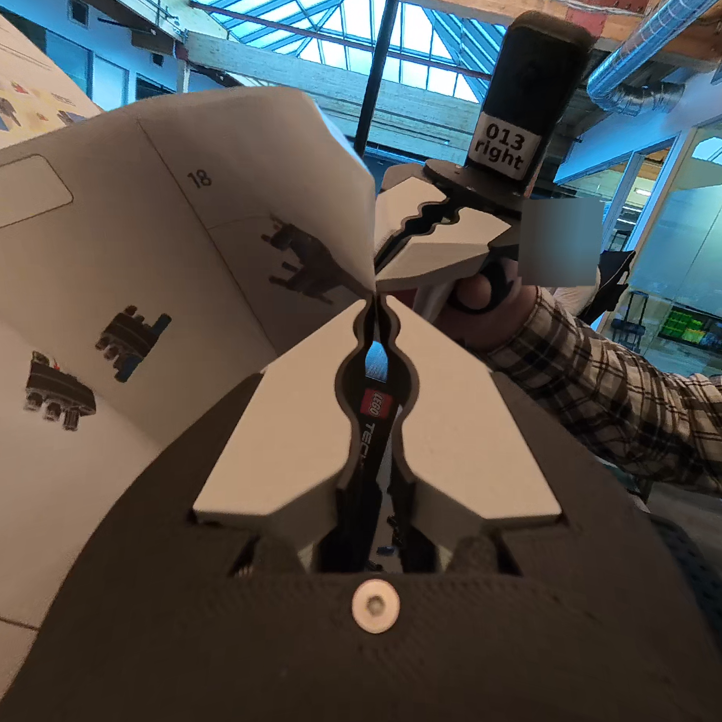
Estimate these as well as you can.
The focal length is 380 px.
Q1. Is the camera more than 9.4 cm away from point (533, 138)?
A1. Yes

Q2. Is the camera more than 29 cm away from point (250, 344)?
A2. No

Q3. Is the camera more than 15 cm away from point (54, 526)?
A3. No

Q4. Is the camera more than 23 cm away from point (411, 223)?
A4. No

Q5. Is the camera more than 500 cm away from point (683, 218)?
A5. No

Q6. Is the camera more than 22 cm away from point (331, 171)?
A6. No

